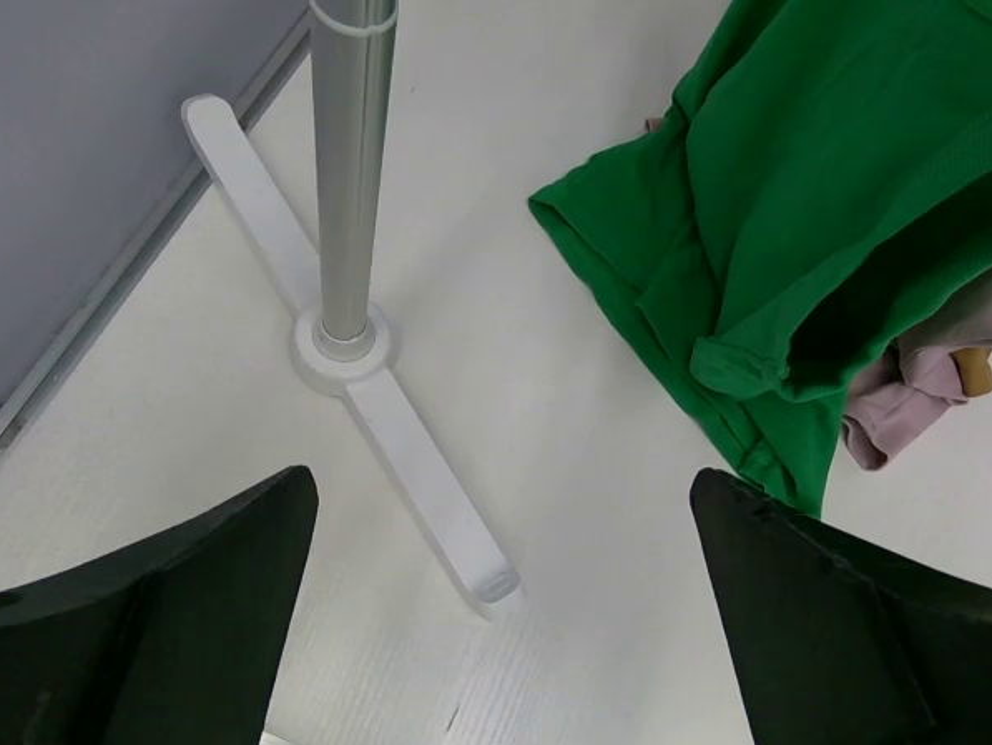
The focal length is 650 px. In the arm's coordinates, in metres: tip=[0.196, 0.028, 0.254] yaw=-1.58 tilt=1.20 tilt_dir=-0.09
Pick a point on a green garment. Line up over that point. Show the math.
Green garment: pixel (841, 165)
Going straight down, the gripper lands at: (423, 570)
Gap right in the image: about 0.171 m
Gap up in the image: about 0.178 m
Image right, in the arm's axes = (cos(yaw), sin(yaw)) = (cos(-1.58), sin(-1.58)) = (-0.009, -1.000)
Image up, in the arm's axes = (-sin(yaw), cos(yaw)) = (1.000, -0.009)
Move = gap right * image right + gap up * image up = 0.171 * (-0.009, -1.000) + 0.178 * (1.000, -0.009) = (0.176, -0.173) m
New position = tip + move = (0.196, 0.028) + (0.176, -0.173) = (0.372, -0.145) m
Distance to move = sqrt(0.176^2 + (-0.173)^2) = 0.247 m
Lined up already (within 0.02 m)? 0.247 >= 0.02, so no
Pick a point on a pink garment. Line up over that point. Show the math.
Pink garment: pixel (898, 398)
Going straight down, the gripper lands at: (423, 570)
Gap right in the image: about 0.338 m
Gap up in the image: about 0.131 m
Image right, in the arm's axes = (cos(yaw), sin(yaw)) = (cos(-1.58), sin(-1.58)) = (-0.009, -1.000)
Image up, in the arm's axes = (-sin(yaw), cos(yaw)) = (1.000, -0.009)
Move = gap right * image right + gap up * image up = 0.338 * (-0.009, -1.000) + 0.131 * (1.000, -0.009) = (0.128, -0.339) m
New position = tip + move = (0.196, 0.028) + (0.128, -0.339) = (0.324, -0.311) m
Distance to move = sqrt(0.128^2 + (-0.339)^2) = 0.362 m
Lined up already (within 0.02 m)? 0.362 >= 0.02, so no
